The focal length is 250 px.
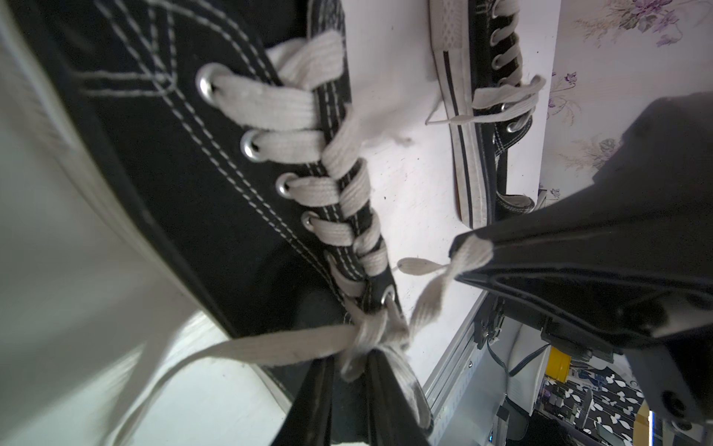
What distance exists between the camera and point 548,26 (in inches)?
14.61

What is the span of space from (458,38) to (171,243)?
195mm

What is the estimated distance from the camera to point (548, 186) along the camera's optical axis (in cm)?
60.5

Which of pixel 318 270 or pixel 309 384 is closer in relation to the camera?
pixel 309 384

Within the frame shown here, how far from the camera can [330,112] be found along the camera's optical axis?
0.07 meters

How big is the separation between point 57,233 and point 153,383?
2.43 inches

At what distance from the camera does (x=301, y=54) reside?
6.7 cm

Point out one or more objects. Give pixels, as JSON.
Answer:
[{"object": "white lace", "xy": [370, 335]}]

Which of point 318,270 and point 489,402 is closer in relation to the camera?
point 318,270

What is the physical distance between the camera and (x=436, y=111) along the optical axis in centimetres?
19.9

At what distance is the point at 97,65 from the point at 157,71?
0.01 meters

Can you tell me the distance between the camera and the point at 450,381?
35.3cm

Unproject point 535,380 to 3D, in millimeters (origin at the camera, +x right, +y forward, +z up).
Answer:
(453, 616, -371)

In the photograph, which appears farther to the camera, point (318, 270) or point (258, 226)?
point (318, 270)

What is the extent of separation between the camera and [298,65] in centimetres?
6.8

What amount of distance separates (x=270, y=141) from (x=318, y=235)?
1.38 inches

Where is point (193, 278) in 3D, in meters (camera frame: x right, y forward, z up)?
(-0.049, 0.077, -0.017)

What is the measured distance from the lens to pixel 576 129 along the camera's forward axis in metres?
0.53
